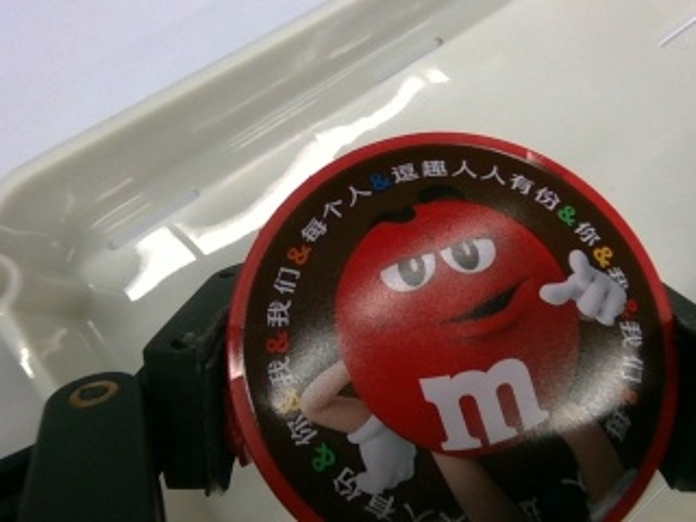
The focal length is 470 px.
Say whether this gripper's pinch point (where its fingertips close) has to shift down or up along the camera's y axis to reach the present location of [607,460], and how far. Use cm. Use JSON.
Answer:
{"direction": "down", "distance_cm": 2.2}

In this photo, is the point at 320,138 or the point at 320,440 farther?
the point at 320,138

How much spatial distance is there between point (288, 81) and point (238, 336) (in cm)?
12.9

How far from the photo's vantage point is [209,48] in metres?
0.193

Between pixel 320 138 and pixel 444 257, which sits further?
pixel 320 138

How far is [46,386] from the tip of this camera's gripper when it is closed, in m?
0.100

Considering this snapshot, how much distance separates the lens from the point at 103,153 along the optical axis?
0.488ft

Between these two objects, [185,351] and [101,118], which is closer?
[185,351]

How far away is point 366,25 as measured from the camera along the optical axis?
173 mm

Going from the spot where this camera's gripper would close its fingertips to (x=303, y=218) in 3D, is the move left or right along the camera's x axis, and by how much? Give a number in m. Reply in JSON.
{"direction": "left", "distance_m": 0.025}

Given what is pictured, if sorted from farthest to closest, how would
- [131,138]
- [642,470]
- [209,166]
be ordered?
[209,166] → [131,138] → [642,470]

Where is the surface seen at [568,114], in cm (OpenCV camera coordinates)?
(9.3, -6.2, 19.1)

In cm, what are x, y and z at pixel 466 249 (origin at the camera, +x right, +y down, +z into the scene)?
(1.9, -0.2, 7.3)

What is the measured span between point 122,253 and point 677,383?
0.552 feet

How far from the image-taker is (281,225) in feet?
0.243

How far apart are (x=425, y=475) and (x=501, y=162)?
0.162 feet

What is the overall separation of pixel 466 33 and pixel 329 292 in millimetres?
170

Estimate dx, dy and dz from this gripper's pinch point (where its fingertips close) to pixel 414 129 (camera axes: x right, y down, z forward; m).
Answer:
(0.008, -0.060, 0.075)

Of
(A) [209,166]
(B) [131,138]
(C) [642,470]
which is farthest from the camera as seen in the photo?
(A) [209,166]

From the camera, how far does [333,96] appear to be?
7.42 inches

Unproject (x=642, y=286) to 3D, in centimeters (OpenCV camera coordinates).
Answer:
(4.7, 0.4, 7.1)

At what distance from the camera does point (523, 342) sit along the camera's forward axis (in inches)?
2.74

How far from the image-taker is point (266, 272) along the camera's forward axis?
0.238 feet

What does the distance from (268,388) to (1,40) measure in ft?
0.659

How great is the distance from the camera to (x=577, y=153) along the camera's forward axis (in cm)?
18.8

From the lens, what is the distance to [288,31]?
0.154 meters
